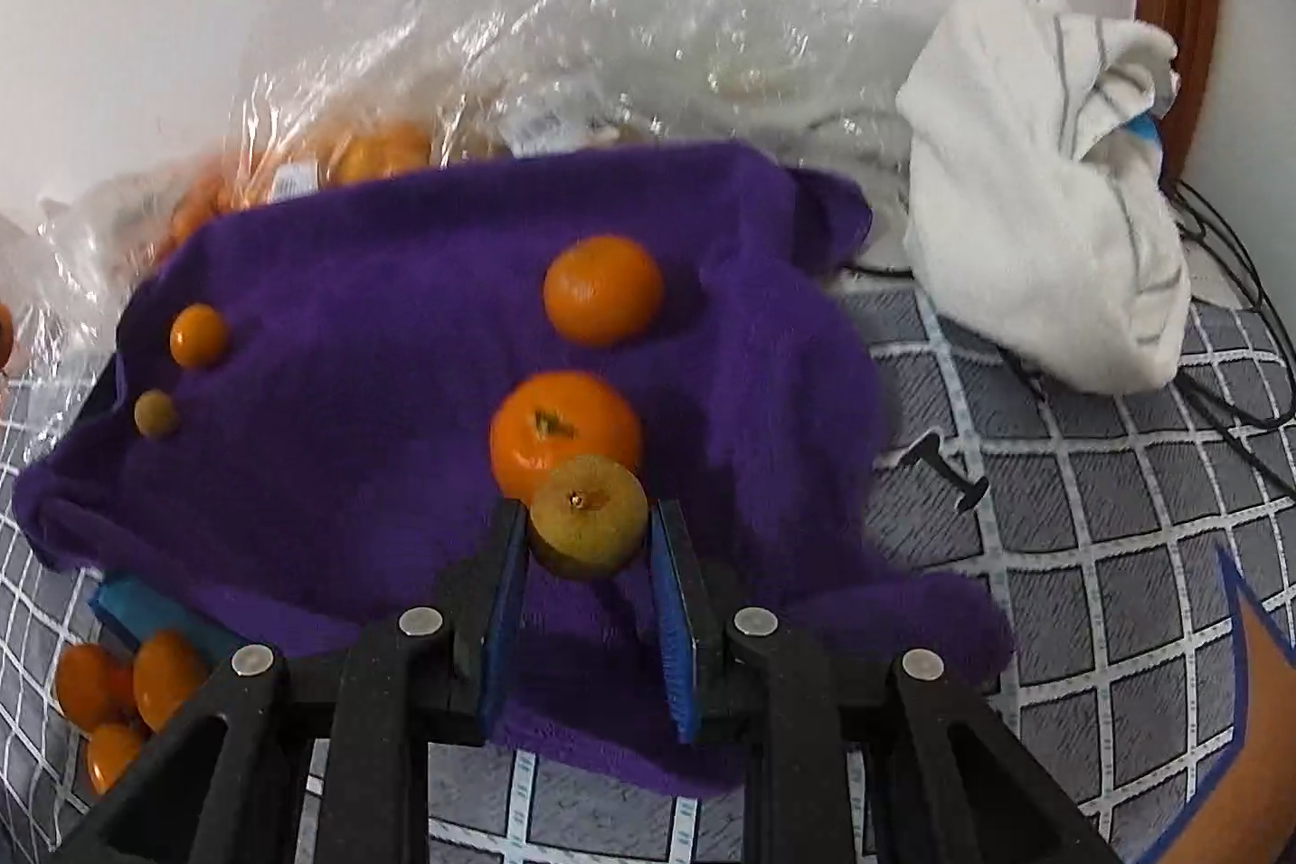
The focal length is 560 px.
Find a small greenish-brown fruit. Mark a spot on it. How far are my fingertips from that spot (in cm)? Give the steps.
Where the fingertips would meet: pixel (591, 529), depth ≈ 12.9 cm
Small greenish-brown fruit: pixel (588, 508), depth ≈ 10.9 cm
Forward = object depth − fingertip depth = 10.9 − 12.9 = -2.0 cm
Right of the fingertips ≈ -0.1 cm
Down from the fingertips ≈ -1.0 cm
Total distance = √(forward² + right² + down²) = √((-2.0)² + (-0.1)² + (-1.0)²) = 2.2 cm
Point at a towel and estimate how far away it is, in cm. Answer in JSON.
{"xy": [322, 476], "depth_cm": 18.9}
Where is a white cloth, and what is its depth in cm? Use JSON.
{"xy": [1040, 239], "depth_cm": 12.5}
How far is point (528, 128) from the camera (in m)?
0.256
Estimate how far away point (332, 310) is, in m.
0.249
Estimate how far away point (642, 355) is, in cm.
19.2
